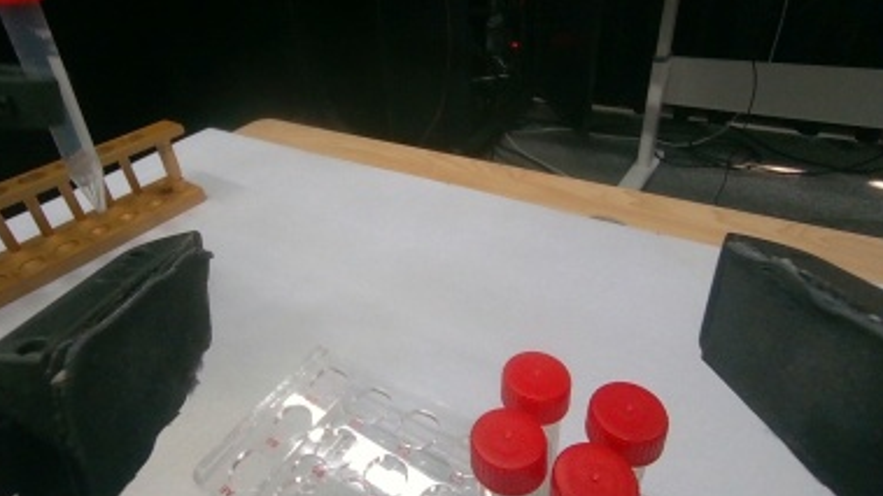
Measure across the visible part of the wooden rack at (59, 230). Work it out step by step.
Actual span ≈ 8.8 cm
Edges: (30, 173), (77, 266)
Span in the image = √((77 - 30)² + (266 - 173)²) = 104 px
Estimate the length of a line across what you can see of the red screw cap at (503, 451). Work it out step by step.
Actual span ≈ 1.9 cm
Edges: (471, 451), (546, 451)
Span in the image = 546 - 471 = 75 px
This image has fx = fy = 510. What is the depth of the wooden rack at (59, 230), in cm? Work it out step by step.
Distance = focal length × actual span / span in the image = 510 × 8.8 / 104 = 43.2 cm
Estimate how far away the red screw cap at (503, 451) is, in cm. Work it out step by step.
Distance = focal length × actual span / span in the image = 510 × 1.9 / 75 = 12.9 cm
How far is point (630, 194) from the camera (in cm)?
50.3
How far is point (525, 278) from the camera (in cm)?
38.3
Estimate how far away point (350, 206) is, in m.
0.501
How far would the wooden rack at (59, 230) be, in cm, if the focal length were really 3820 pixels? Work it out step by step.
Distance = focal length × actual span / span in the image = 3820 × 8.8 / 104 = 323.2 cm
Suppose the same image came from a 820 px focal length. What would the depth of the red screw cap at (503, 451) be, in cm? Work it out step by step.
Distance = focal length × actual span / span in the image = 820 × 1.9 / 75 = 20.8 cm
